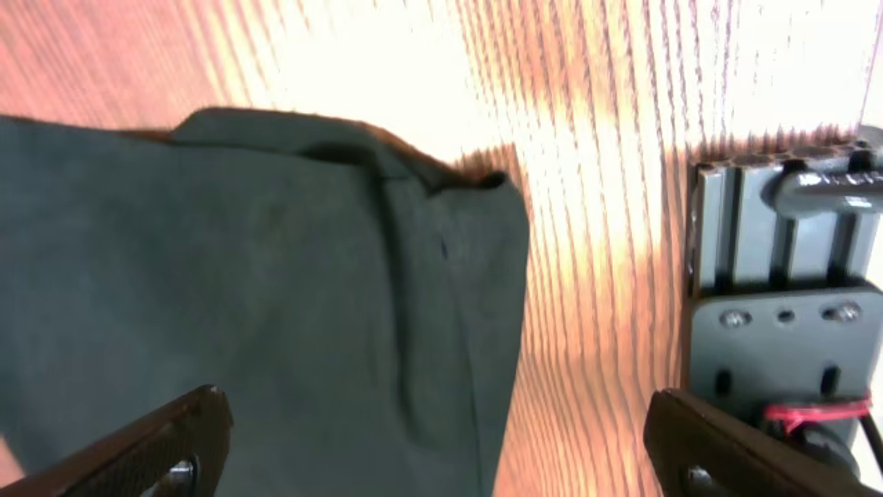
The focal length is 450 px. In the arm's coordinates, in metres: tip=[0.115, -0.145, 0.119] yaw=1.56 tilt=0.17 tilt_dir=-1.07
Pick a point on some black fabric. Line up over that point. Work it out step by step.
Black fabric: pixel (258, 257)
Where the gripper would land: (479, 192)
Gap right in the picture ≈ -0.119 m
Gap up in the picture ≈ -0.049 m
Picture right, in the arm's axes = (cos(yaw), sin(yaw)) = (cos(1.56), sin(1.56)) = (0.011, 1.000)
Picture up, in the arm's axes = (-sin(yaw), cos(yaw)) = (-1.000, 0.011)
Move = gap right × picture right + gap up × picture up = -0.119 × (0.011, 1.000) + (-0.049) × (-1.000, 0.011) = (0.048, -0.120) m
Goal = tip + move = (0.115, -0.145) + (0.048, -0.120) = (0.163, -0.265) m
Distance to move = √(0.048² + (-0.120)²) = 0.129 m
Lined up to begin with (within 0.02 m)? 0.129 ≥ 0.02, so no
